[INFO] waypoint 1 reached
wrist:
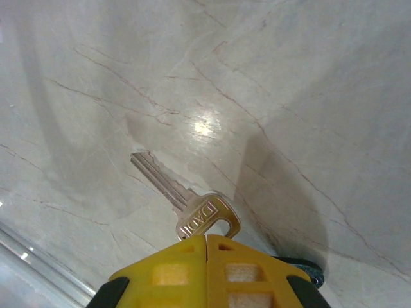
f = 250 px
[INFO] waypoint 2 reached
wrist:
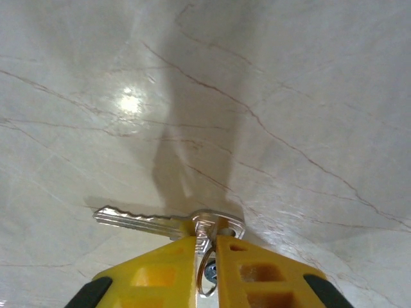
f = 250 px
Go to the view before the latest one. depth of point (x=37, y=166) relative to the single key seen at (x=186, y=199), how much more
1.5 in
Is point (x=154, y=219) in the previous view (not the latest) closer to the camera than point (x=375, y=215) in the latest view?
nope
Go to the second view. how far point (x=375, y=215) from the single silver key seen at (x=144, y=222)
3.0 in
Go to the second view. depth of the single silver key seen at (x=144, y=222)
3.6 in
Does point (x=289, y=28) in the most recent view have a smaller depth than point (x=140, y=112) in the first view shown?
yep
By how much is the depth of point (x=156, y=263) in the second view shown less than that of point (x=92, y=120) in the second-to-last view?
1.5 in
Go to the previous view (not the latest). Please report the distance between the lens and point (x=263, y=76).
2.9 in
